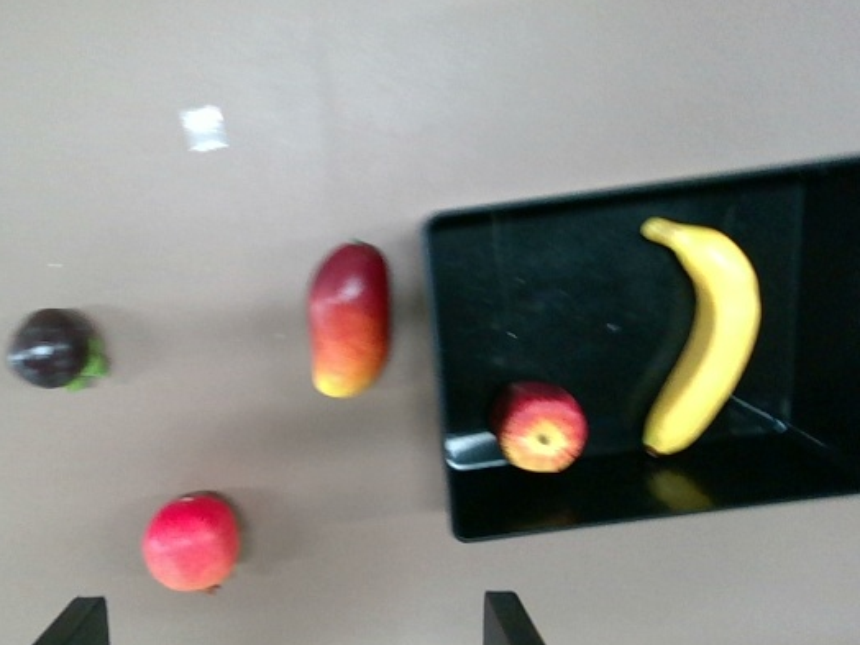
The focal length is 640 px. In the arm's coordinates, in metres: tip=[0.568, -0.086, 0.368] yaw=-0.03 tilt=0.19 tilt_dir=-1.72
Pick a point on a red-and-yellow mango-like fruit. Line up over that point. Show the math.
Red-and-yellow mango-like fruit: pixel (350, 319)
Where the gripper would land: (334, 335)
Offset right in the picture ≈ 0.013 m
Offset up in the picture ≈ 0.012 m
Picture right, in the arm's axes = (cos(yaw), sin(yaw)) = (cos(-0.03), sin(-0.03)) = (1.000, -0.030)
Picture up, in the arm's axes = (-sin(yaw), cos(yaw)) = (0.030, 1.000)
Move = offset right × picture right + offset up × picture up = 0.013 × (1.000, -0.030) + 0.012 × (0.030, 1.000) = (0.013, 0.012) m
New position = tip + move = (0.568, -0.086) + (0.013, 0.012) = (0.581, -0.074) m
Distance to move = √(0.013² + 0.012²) = 0.018 m
Lined up before the move (within 0.02 m)? 0.018 < 0.02, so yes
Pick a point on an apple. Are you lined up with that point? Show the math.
Apple: pixel (540, 427)
Where the gripper would land: (334, 335)
Offset right in the picture ≈ 0.156 m
Offset up in the picture ≈ -0.075 m
Picture right, in the arm's axes = (cos(yaw), sin(yaw)) = (cos(-0.03), sin(-0.03)) = (1.000, -0.030)
Picture up, in the arm's axes = (-sin(yaw), cos(yaw)) = (0.030, 1.000)
Move = offset right × picture right + offset up × picture up = 0.156 × (1.000, -0.030) + (-0.075) × (0.030, 1.000) = (0.154, -0.080) m
New position = tip + move = (0.568, -0.086) + (0.154, -0.080) = (0.722, -0.166) m
Distance to move = √(0.154² + (-0.080)²) = 0.174 m
Lined up (within 0.02 m)? 0.174 ≥ 0.02, so no
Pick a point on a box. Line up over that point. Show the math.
Box: pixel (548, 296)
Where the gripper would land: (334, 335)
Offset right in the picture ≈ 0.174 m
Offset up in the picture ≈ 0.016 m
Picture right, in the arm's axes = (cos(yaw), sin(yaw)) = (cos(-0.03), sin(-0.03)) = (1.000, -0.030)
Picture up, in the arm's axes = (-sin(yaw), cos(yaw)) = (0.030, 1.000)
Move = offset right × picture right + offset up × picture up = 0.174 × (1.000, -0.030) + 0.016 × (0.030, 1.000) = (0.174, 0.011) m
New position = tip + move = (0.568, -0.086) + (0.174, 0.011) = (0.742, -0.075) m
Distance to move = √(0.174² + 0.011²) = 0.174 m
Lined up before the move (within 0.02 m)? 0.174 ≥ 0.02, so no
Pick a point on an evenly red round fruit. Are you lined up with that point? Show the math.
Evenly red round fruit: pixel (189, 542)
Where the gripper would land: (334, 335)
Offset right in the picture ≈ -0.120 m
Offset up in the picture ≈ -0.168 m
Picture right, in the arm's axes = (cos(yaw), sin(yaw)) = (cos(-0.03), sin(-0.03)) = (1.000, -0.030)
Picture up, in the arm's axes = (-sin(yaw), cos(yaw)) = (0.030, 1.000)
Move = offset right × picture right + offset up × picture up = -0.120 × (1.000, -0.030) + (-0.168) × (0.030, 1.000) = (-0.125, -0.164) m
New position = tip + move = (0.568, -0.086) + (-0.125, -0.164) = (0.443, -0.250) m
Distance to move = √((-0.125)² + (-0.164)²) = 0.206 m
Lined up (within 0.02 m)? 0.206 ≥ 0.02, so no
